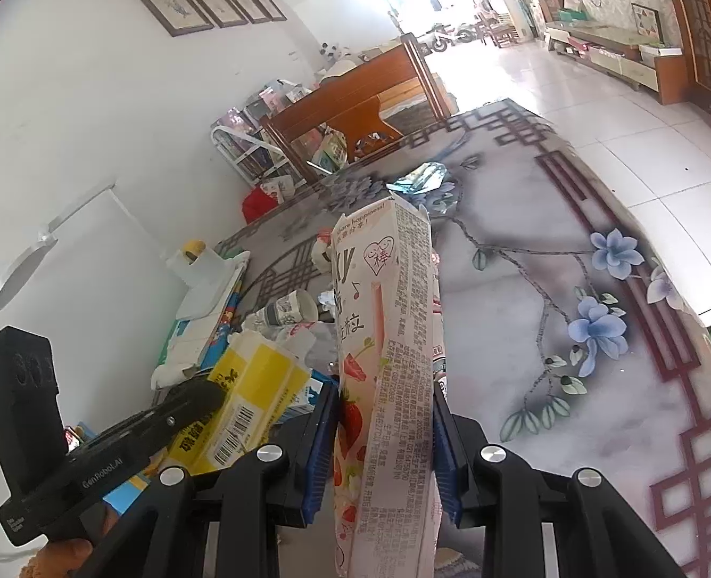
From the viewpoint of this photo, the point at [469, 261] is 34 centimeters away.
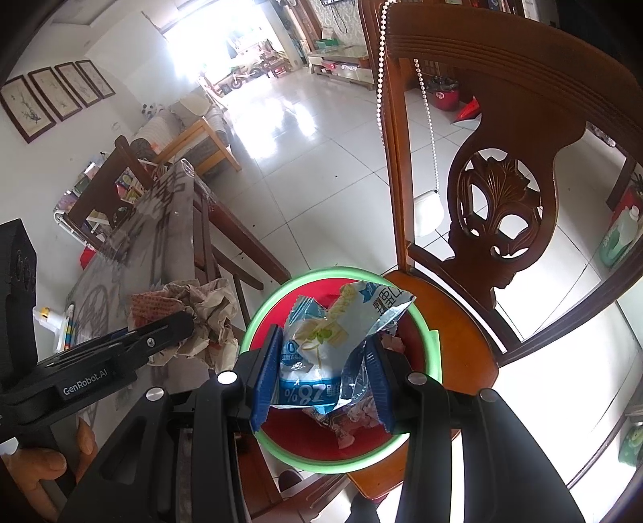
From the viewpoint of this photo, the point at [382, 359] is 9 centimeters away.
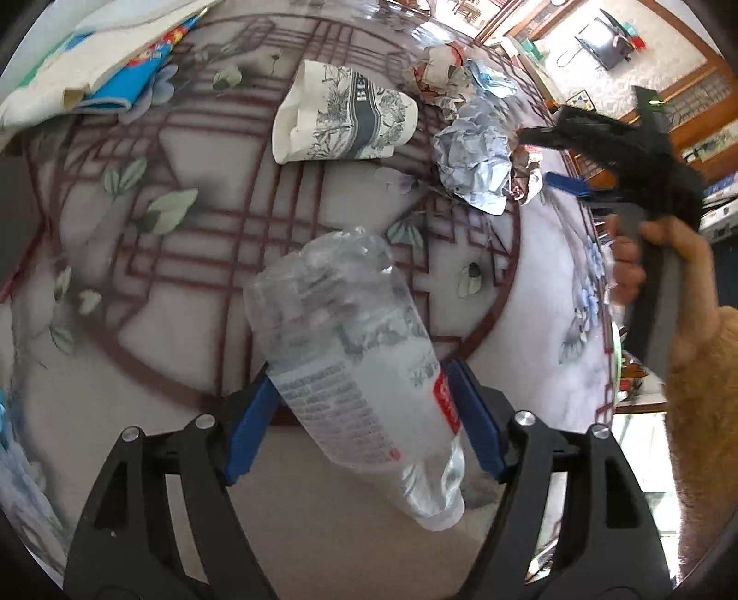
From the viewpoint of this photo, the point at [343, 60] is 22 centimeters away.
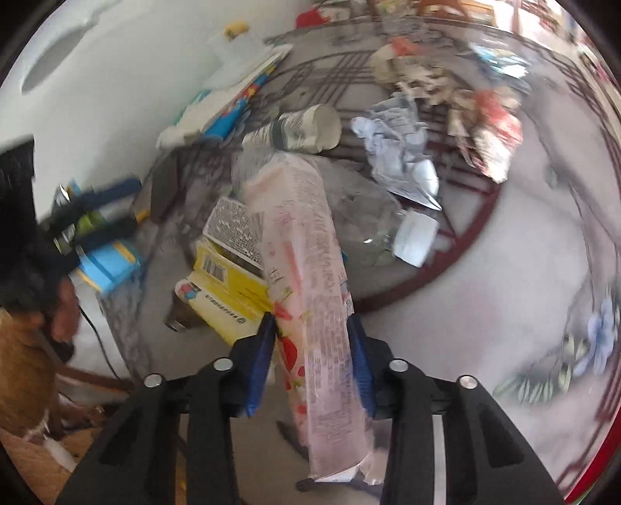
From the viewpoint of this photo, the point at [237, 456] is 16 centimeters away.
